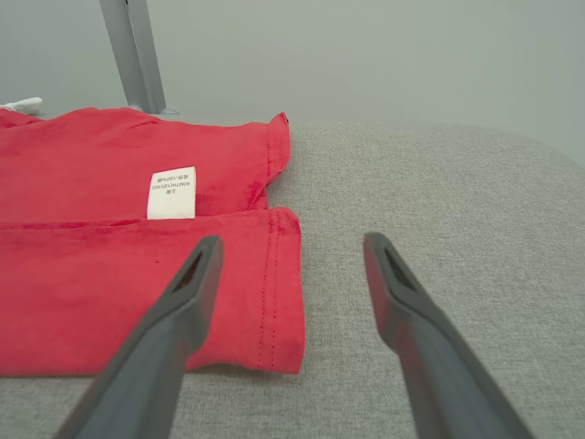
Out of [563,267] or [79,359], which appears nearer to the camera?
[79,359]

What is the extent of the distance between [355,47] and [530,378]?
566 mm

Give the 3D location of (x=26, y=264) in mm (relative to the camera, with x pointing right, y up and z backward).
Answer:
(-140, -24, -179)

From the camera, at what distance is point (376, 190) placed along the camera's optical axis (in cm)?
26.6

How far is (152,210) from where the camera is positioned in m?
0.201

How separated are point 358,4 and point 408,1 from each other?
7.9cm

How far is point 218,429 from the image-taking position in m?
0.139

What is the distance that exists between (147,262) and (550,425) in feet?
0.652

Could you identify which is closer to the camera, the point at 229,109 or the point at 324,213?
the point at 324,213

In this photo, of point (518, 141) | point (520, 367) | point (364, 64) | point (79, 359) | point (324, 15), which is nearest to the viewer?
point (79, 359)

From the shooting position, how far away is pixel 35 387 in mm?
143

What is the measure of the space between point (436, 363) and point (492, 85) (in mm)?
723

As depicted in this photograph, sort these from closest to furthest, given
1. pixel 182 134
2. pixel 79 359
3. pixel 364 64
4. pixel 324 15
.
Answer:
pixel 79 359 < pixel 182 134 < pixel 324 15 < pixel 364 64

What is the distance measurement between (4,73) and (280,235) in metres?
0.716

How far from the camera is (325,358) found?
0.163 metres

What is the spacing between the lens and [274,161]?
0.259 metres

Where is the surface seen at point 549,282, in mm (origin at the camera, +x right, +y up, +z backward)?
(151, -37, -211)

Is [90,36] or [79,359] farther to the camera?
[90,36]

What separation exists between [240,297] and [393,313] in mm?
94

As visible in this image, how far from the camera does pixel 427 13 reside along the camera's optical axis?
0.568 meters

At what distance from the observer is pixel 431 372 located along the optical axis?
6.9cm

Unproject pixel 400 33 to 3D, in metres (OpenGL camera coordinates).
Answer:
(0.179, 0.308, -0.586)

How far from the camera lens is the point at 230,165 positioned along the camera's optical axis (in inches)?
9.92
